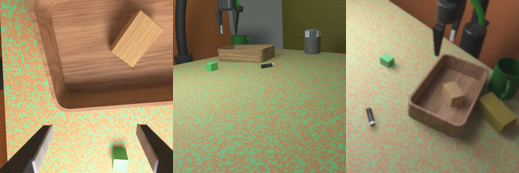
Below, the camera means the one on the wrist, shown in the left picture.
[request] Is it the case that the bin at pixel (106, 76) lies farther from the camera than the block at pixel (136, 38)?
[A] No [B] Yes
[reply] B
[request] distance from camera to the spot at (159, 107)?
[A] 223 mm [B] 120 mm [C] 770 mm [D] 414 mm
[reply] A
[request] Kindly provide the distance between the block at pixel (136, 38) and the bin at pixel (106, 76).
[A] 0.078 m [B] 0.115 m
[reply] A
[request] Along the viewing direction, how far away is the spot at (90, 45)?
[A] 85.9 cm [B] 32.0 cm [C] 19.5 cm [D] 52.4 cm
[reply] C
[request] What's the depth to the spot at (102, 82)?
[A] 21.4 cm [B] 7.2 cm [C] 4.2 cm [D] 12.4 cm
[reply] A
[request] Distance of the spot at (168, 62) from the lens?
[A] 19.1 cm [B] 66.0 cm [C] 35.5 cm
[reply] A
